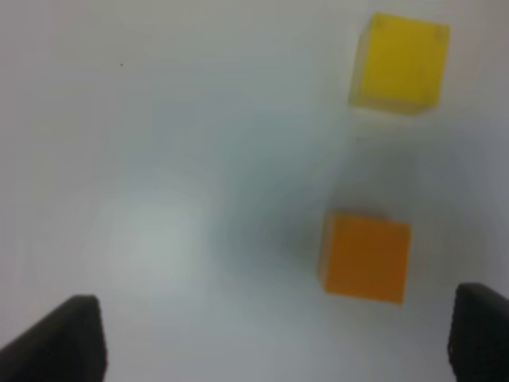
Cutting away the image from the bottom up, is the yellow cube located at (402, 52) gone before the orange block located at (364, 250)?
no

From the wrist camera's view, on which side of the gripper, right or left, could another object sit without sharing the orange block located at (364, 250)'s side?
left

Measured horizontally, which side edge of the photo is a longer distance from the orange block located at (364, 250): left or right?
left

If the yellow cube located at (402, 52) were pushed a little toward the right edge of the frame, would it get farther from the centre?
yes

